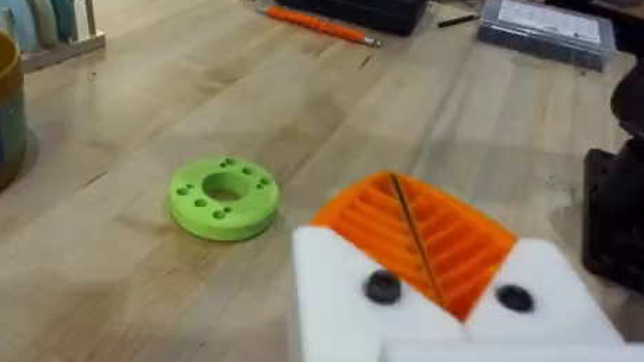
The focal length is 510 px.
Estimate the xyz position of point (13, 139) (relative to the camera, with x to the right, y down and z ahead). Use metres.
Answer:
(-0.237, -0.032, 0.369)

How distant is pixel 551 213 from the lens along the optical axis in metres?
0.49

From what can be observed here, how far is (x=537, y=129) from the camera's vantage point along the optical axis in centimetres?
61.8

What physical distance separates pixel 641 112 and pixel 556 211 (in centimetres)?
13.4

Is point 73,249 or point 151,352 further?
point 73,249

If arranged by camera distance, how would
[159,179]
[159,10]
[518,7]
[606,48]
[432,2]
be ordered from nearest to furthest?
[159,179]
[159,10]
[606,48]
[518,7]
[432,2]

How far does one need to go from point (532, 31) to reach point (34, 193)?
0.72 metres

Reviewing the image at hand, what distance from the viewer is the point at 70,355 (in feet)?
0.95

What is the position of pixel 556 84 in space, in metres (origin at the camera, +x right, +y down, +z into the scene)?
(0.319, -0.133, 0.728)

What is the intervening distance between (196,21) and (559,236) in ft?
1.74

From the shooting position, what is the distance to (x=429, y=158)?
1.727ft

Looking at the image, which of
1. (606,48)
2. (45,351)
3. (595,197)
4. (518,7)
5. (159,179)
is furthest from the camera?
(518,7)

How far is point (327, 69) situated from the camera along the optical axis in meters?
0.65

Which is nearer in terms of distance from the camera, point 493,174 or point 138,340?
point 138,340

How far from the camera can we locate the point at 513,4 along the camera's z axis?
888 mm

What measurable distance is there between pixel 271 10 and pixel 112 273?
0.53 m

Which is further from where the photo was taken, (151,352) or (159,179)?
(159,179)

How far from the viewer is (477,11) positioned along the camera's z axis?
36.81 inches

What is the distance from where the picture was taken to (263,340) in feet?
1.07

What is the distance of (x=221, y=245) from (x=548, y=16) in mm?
731

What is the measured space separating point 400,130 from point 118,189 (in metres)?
0.30

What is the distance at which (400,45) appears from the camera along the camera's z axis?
758 millimetres

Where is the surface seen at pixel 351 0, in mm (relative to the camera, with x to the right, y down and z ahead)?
(44, -274, 770)
